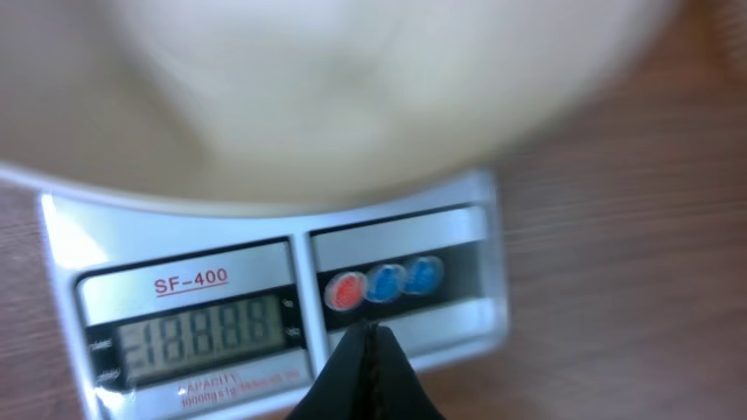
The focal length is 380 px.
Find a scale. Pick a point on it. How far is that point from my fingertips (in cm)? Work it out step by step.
Where the fingertips would meet: at (370, 345), depth ≈ 9.5 cm
Scale: at (467, 193), depth ≈ 14.6 cm
Forward = object depth - fingertip depth = 14.6 - 9.5 = 5.1 cm
Right of the fingertips ≈ 3.7 cm
Down from the fingertips ≈ -4.1 cm
Straight-line distance = √(forward² + right² + down²) = √(5.1² + 3.7² + (-4.1)²) = 7.5 cm
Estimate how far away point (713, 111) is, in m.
0.20
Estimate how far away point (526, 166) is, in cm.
17.7
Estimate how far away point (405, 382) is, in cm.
6.6
